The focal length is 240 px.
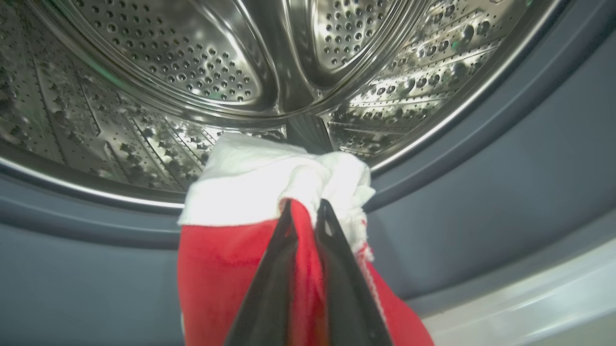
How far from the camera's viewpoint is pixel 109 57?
11.15 inches

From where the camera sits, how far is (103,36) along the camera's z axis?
27.2 cm

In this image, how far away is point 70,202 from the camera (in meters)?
0.143

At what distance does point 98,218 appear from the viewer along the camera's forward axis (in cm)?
14.3
